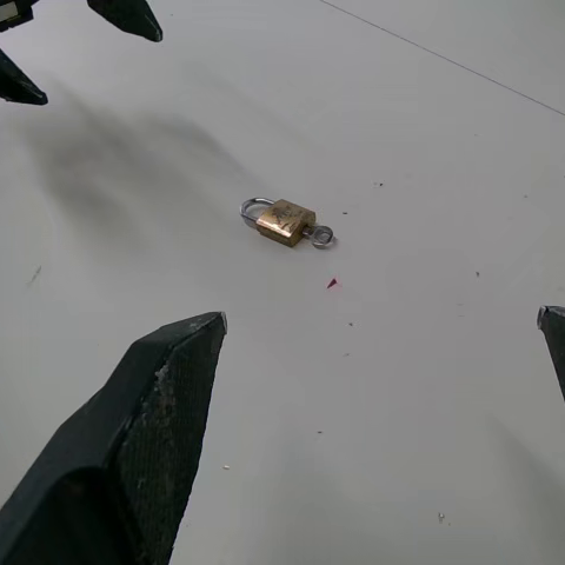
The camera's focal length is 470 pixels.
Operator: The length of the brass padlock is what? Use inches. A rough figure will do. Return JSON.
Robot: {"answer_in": 2}
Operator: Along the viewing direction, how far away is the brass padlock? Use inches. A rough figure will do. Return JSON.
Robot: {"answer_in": 9}
